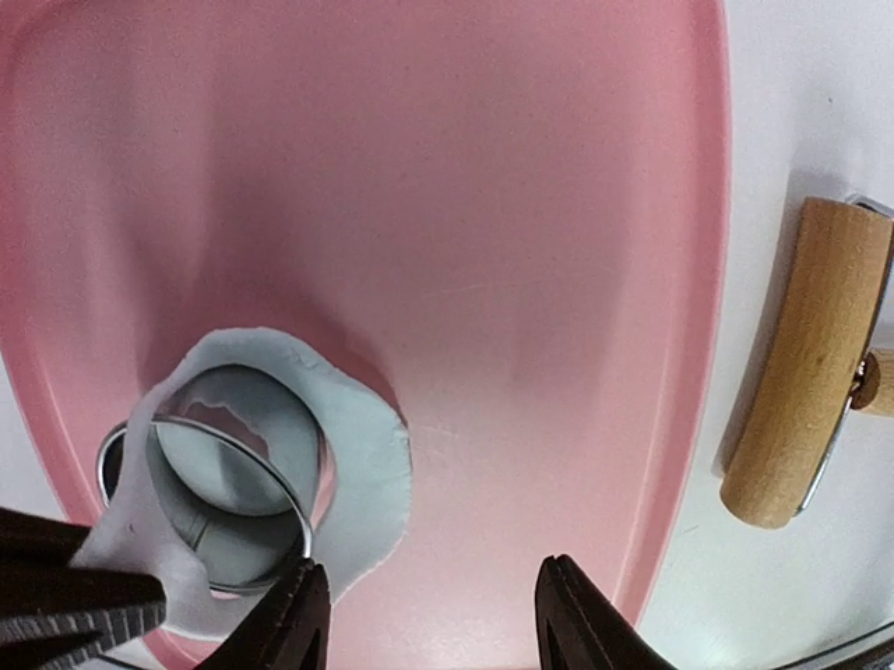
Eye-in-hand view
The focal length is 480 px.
lateral and vertical TCP move to the handle at pixel (843, 250) (m): right by 0.11, up by 0.06
TCP to the handle at pixel (843, 250) along tool axis (m): 0.04
